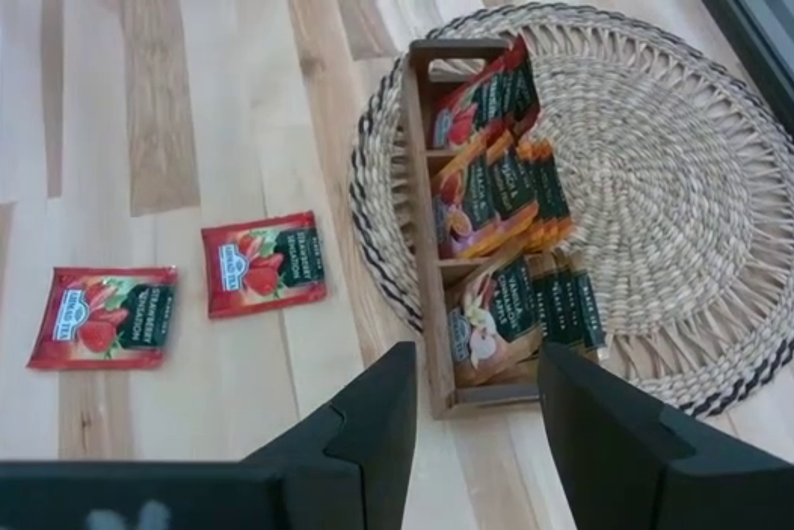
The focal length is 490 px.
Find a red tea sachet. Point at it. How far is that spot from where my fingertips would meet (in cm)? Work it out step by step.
Where the fingertips would meet: at (479, 358), depth ≈ 10.9 cm
Red tea sachet: at (103, 332), depth ≈ 29.8 cm
Forward = object depth - fingertip depth = 29.8 - 10.9 = 18.9 cm
Right of the fingertips ≈ -21.2 cm
Down from the fingertips ≈ 1.7 cm
Distance = √(forward² + right² + down²) = √(18.9² + (-21.2)² + 1.7²) = 28.5 cm
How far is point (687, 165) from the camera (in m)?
0.394
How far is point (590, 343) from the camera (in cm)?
25.0
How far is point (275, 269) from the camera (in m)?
0.325
